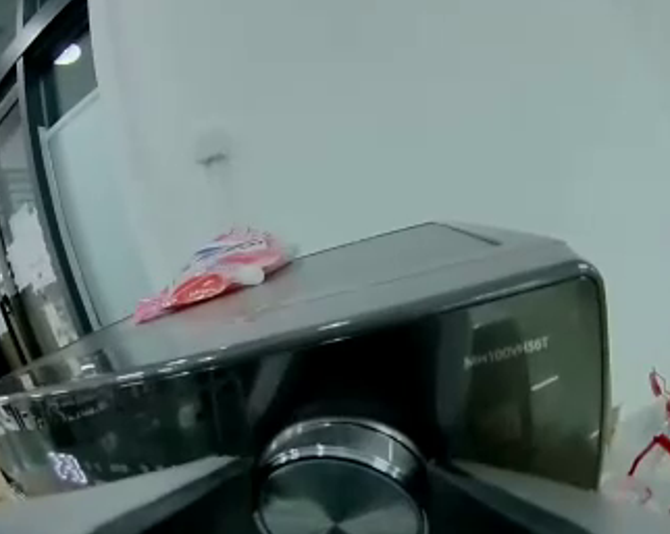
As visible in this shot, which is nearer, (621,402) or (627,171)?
(627,171)

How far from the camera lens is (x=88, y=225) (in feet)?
4.828

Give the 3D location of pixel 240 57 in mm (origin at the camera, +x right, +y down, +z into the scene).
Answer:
(-273, -613, 829)

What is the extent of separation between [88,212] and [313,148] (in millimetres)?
1394

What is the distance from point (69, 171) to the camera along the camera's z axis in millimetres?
1446

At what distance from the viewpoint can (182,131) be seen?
0.910 m

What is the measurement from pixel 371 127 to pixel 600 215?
0.653m

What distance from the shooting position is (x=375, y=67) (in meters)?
0.762

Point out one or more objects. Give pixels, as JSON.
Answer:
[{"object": "silver dial", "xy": [346, 497]}]

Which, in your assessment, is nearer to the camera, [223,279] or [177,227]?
[223,279]

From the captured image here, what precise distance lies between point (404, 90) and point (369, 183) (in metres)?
0.259

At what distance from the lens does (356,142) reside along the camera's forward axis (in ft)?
2.653

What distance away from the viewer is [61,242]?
4.858ft

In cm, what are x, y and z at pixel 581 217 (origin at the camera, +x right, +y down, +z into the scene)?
(64.7, -15.1, 70.5)

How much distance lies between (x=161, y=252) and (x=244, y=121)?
0.501m

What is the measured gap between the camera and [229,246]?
0.428 meters

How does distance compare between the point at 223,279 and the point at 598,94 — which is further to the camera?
the point at 598,94

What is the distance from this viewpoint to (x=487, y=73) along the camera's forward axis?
0.702m
